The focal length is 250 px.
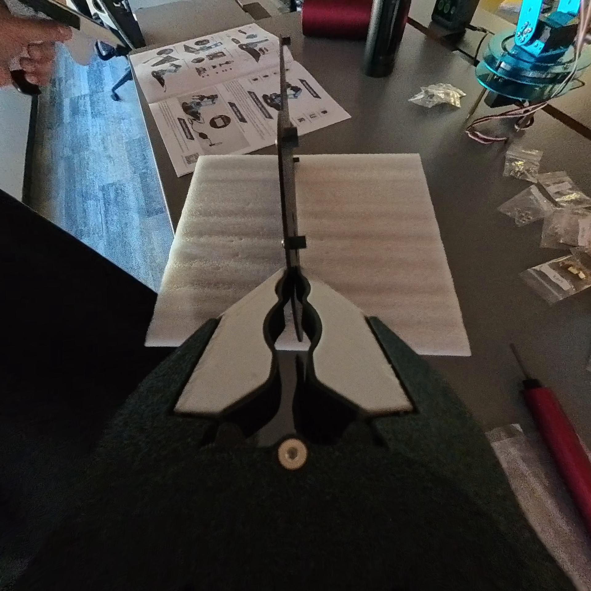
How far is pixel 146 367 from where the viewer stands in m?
0.237

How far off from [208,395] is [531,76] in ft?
1.629

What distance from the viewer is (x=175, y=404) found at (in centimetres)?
6.5

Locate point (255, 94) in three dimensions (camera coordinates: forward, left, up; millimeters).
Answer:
(433, 70, 350)

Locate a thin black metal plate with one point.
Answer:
(287,191)

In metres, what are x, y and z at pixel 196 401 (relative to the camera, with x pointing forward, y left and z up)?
(0.066, 0.026, -0.028)

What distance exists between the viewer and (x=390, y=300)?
0.253m

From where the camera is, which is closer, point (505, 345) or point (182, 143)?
point (505, 345)

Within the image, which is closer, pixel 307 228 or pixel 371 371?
pixel 371 371

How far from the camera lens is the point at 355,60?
47.4cm

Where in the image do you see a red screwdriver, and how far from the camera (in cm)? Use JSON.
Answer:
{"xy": [559, 441], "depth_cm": 18.4}

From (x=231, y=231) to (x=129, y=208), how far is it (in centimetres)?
199.8

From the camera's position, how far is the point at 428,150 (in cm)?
35.4

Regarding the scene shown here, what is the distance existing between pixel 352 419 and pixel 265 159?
0.372m

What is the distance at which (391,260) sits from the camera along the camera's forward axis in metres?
0.273

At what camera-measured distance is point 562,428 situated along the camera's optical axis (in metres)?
0.186

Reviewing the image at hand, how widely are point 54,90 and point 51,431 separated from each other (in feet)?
13.364

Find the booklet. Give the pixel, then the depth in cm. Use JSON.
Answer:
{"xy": [223, 89], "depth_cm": 44.1}

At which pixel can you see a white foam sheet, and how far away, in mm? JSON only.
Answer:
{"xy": [367, 239], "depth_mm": 287}

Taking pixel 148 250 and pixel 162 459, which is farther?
pixel 148 250

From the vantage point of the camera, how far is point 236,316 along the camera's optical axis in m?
0.097
